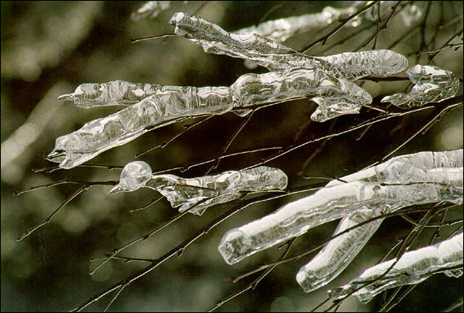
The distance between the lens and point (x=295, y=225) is 17 inches.
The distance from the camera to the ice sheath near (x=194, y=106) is 18 inches.
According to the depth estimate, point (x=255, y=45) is 17 inches from the camera.
